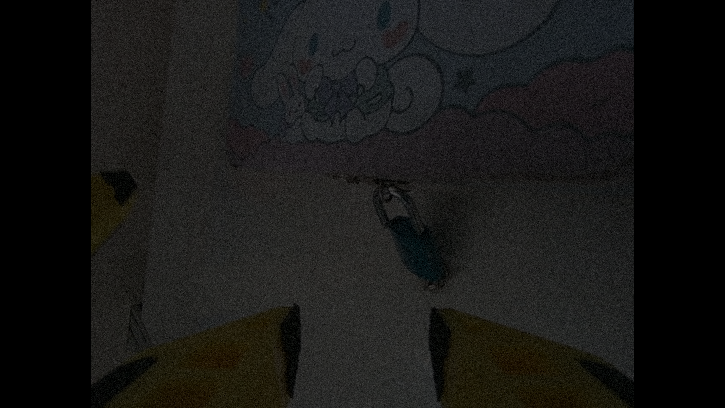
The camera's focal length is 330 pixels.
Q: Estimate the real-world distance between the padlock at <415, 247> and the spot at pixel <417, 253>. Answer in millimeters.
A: ~3 mm
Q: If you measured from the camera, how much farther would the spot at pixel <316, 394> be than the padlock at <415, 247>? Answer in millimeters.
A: ~84 mm
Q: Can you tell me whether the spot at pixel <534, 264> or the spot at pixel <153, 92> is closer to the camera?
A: The spot at pixel <534, 264>
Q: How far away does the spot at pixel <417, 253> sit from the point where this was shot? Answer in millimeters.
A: ~142 mm
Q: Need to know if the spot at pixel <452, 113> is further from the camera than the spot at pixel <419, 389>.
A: No
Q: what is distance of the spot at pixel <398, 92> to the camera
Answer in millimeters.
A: ~90 mm
